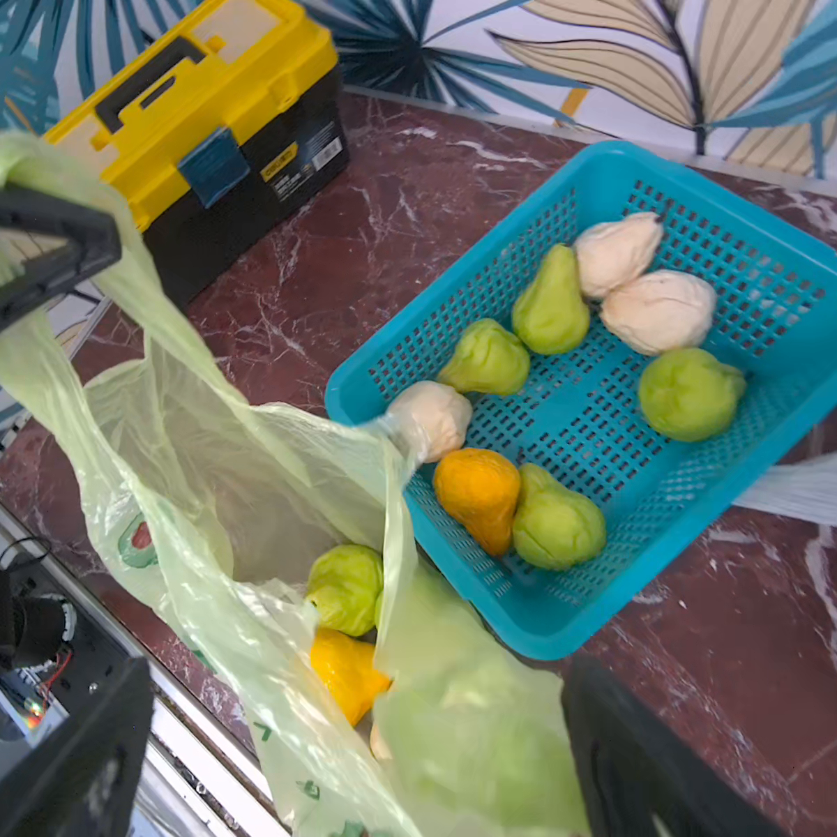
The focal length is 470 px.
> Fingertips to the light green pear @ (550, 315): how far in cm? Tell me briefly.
About 40.2 centimeters.
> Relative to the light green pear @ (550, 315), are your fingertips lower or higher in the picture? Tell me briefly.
In the picture, the fingertips appear lower than the light green pear @ (550, 315).
